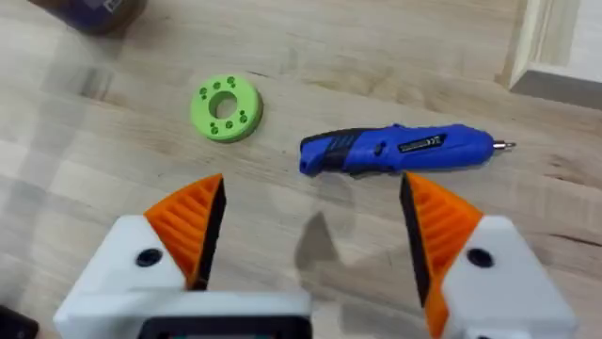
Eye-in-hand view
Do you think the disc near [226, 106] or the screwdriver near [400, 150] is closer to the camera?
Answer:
screwdriver
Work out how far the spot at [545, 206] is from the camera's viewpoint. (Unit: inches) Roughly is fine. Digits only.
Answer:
14
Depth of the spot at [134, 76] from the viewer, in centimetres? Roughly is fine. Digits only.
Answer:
49
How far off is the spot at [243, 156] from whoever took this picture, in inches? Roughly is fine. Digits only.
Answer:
17
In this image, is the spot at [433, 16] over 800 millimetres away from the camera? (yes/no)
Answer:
no
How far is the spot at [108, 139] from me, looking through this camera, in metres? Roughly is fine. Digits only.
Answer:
0.47
